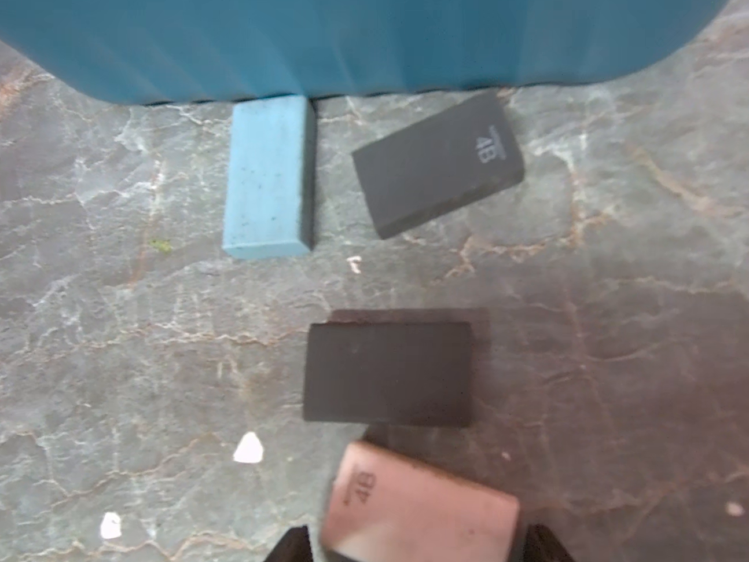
If rows were numbered upward starting from the bottom edge, which of the black eraser located at (389, 373) or the blue eraser located at (268, 177) would be in a lower-numbered row? the black eraser
If the blue eraser located at (268, 177) is struck on the side facing away from the tilted pink eraser located at (418, 521), which way does it get knocked from the camera's view, right or left? right
Suppose the blue eraser located at (268, 177) stays put and the black eraser located at (389, 373) gets nudged toward it. Seen from the camera, does the black eraser located at (389, 373) slide left or right? left
